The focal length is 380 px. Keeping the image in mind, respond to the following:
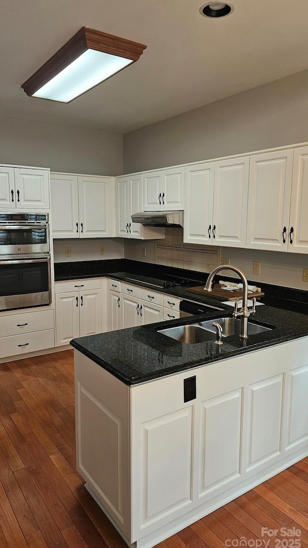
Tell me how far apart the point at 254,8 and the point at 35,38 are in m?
1.37

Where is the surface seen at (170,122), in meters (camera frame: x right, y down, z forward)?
(0.19, -1.76, 4.42)

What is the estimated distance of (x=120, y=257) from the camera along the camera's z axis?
5.54 metres

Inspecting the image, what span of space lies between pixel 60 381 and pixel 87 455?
173 centimetres

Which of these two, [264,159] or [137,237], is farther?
[137,237]

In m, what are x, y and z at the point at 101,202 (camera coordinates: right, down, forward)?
(-0.67, -0.90, 4.84)

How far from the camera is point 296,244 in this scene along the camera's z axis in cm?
282

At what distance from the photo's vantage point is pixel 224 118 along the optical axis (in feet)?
12.2

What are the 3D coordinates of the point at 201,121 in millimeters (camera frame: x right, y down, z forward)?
(496, -1596, 3987)

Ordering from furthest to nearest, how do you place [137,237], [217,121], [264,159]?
[137,237] → [217,121] → [264,159]

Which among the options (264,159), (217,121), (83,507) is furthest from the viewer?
(217,121)

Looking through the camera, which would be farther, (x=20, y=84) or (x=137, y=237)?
(x=137, y=237)

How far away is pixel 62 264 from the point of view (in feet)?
16.4

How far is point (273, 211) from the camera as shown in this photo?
2950 millimetres

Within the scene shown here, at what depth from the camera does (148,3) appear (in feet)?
6.72

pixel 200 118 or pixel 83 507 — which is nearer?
pixel 83 507

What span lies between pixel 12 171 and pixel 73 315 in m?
1.75

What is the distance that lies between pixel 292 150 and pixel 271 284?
1.16 metres

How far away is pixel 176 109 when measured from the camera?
4.05 metres

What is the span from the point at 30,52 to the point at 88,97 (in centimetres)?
101

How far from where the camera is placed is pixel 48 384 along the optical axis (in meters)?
3.65

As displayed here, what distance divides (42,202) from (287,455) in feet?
10.9

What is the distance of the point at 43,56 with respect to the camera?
107 inches
